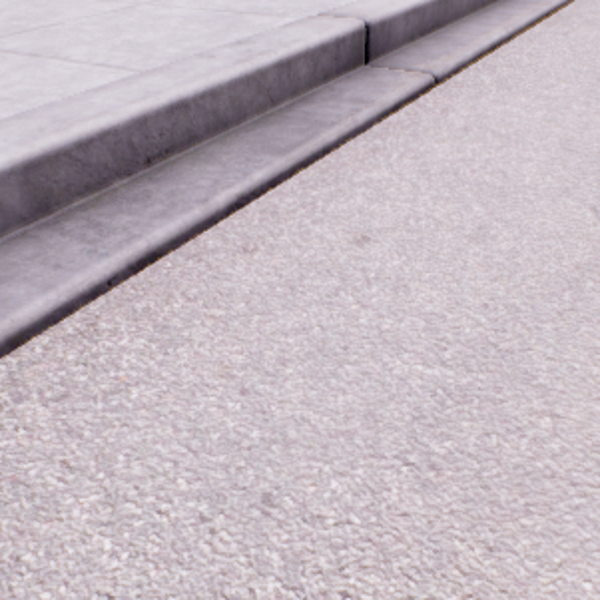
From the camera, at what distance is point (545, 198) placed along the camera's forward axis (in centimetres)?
224

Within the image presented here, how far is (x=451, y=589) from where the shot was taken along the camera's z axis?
98cm

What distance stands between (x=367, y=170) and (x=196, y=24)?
168 centimetres

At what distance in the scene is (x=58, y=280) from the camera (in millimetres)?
1745

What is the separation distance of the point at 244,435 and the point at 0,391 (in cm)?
59

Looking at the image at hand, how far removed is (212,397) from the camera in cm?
141

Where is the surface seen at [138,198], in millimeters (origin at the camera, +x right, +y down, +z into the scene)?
(-533, -322, 2191)

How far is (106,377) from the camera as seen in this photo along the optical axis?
1491 millimetres

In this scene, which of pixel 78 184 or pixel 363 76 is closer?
pixel 78 184

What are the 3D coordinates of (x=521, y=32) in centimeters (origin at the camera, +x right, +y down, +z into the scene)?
(148, -174, 444)

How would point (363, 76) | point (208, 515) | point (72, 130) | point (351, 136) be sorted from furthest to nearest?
point (363, 76) → point (351, 136) → point (72, 130) → point (208, 515)

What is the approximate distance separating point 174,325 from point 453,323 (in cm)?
72

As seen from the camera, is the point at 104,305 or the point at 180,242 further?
the point at 180,242

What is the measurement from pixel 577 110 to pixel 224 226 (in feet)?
6.18

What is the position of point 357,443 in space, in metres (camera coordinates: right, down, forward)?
(0.12, 0.30, 1.27)

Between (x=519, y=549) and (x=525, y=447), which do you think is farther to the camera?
(x=525, y=447)

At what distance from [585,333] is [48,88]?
2182 mm

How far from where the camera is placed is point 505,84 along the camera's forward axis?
345 cm

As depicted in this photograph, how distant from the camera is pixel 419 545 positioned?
3.46 ft

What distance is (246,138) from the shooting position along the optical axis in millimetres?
2659

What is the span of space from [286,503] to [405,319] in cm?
66

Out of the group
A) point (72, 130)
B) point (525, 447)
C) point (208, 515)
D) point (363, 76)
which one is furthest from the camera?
point (363, 76)

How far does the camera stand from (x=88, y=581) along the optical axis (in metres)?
1.02
